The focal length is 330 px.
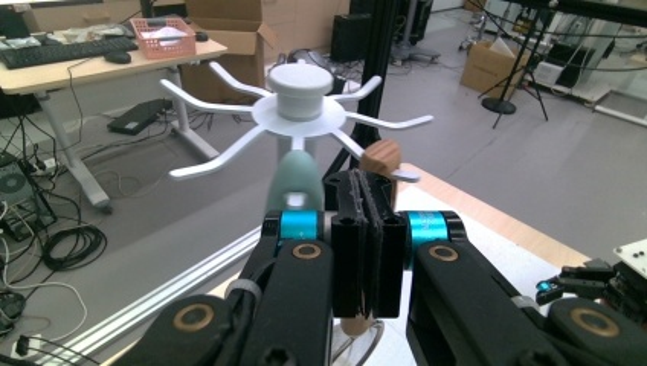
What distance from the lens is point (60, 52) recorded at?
124.4 cm

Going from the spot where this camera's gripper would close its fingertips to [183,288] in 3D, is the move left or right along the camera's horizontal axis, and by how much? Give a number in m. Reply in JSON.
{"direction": "left", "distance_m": 0.517}

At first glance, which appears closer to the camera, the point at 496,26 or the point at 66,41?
the point at 66,41

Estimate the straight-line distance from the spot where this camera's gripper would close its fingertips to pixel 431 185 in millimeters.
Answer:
737

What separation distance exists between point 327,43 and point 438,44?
1.454 m

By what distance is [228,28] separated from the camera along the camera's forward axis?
7.490ft

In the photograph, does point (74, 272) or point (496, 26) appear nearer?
point (74, 272)

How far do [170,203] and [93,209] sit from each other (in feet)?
1.076

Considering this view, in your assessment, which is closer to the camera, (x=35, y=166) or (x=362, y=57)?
(x=35, y=166)

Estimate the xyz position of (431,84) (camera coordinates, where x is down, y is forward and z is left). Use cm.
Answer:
(-87.8, 295.7, -96.1)

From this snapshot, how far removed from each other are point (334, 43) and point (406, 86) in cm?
80.5

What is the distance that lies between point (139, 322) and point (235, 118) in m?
1.447

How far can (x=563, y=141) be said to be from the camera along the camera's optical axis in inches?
91.24

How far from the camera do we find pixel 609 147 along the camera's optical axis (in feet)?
7.494

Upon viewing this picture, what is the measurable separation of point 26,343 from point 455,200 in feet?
4.385

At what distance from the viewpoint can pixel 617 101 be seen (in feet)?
9.540

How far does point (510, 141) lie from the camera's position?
7.434 feet

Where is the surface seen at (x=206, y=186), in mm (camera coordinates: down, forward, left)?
(21, 1673, 591)

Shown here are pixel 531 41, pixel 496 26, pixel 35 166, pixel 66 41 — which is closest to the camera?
pixel 66 41

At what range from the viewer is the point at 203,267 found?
128.1 cm

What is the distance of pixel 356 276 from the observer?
8.2cm

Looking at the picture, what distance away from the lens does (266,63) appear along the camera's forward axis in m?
2.806

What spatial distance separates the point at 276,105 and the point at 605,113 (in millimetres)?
3548

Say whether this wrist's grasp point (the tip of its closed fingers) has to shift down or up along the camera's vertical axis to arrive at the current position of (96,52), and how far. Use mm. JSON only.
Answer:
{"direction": "up", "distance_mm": 510}

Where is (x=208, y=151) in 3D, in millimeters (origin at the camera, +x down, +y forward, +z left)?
(-168, 1794, 625)

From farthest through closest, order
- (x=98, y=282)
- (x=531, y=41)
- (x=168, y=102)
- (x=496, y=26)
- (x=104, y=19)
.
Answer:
(x=496, y=26) → (x=531, y=41) → (x=168, y=102) → (x=104, y=19) → (x=98, y=282)

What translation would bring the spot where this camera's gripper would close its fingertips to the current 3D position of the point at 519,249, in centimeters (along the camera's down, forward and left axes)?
(12.5, 53.8, -37.8)
